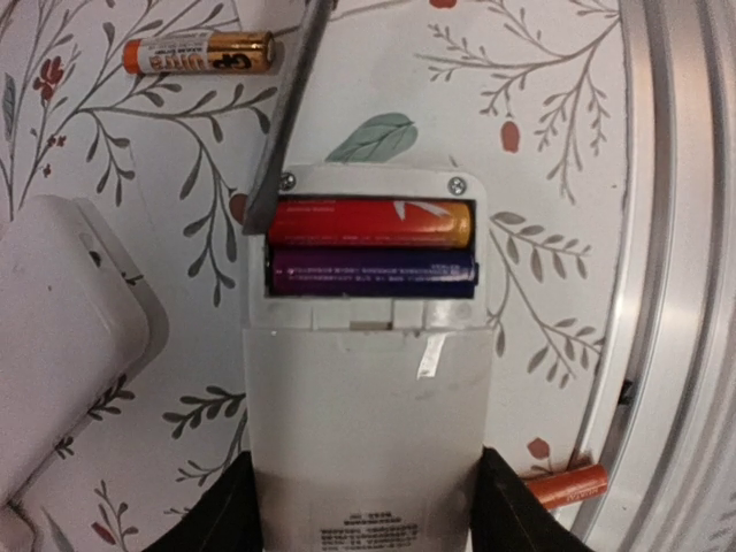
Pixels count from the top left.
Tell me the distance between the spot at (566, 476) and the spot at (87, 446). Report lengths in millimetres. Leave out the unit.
150
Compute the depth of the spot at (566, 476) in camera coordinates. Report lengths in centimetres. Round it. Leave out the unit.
9
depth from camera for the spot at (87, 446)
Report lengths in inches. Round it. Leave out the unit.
4
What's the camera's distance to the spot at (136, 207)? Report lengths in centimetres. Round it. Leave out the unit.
9
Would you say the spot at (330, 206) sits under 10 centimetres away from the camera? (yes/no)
Yes
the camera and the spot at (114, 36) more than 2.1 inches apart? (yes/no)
Yes
